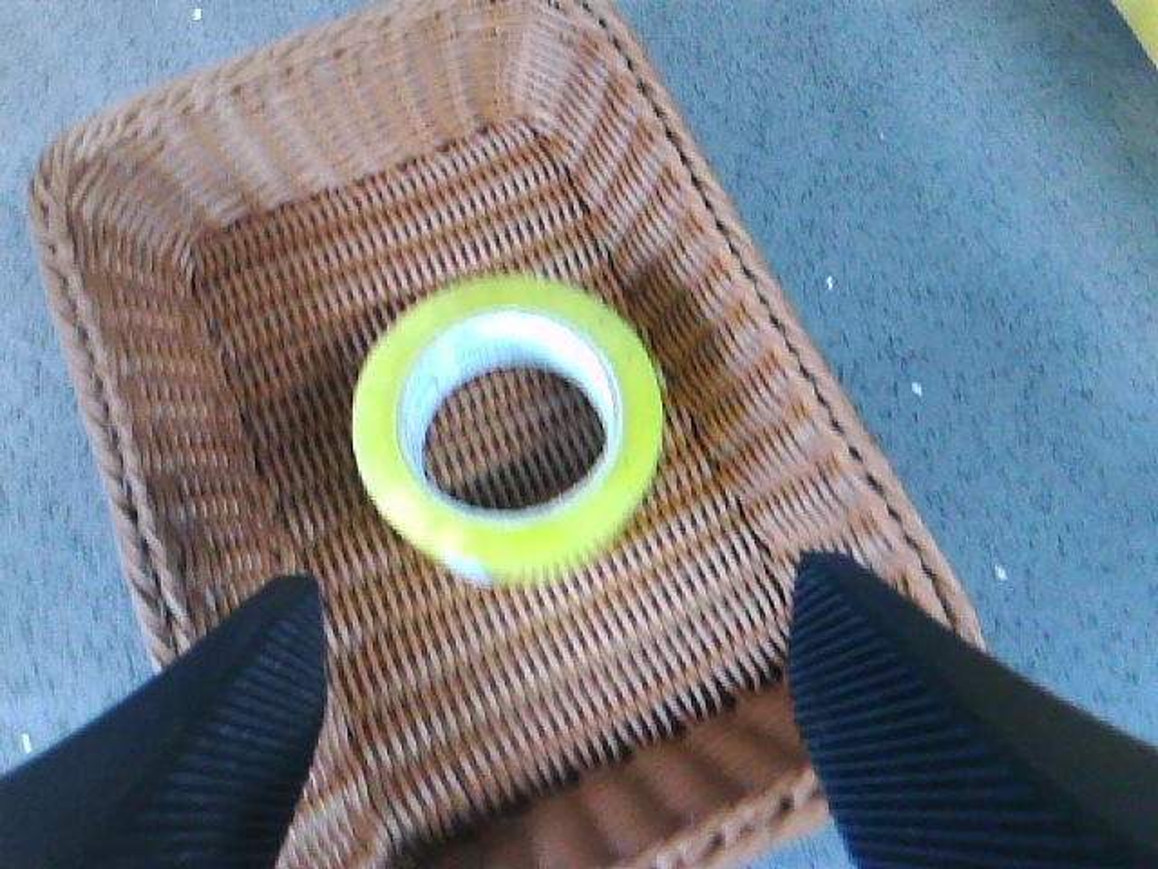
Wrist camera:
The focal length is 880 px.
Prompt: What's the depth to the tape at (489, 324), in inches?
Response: 13.1 in

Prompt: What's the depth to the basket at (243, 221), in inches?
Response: 15.4 in

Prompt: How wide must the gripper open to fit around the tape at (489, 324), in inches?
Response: 4.3 in

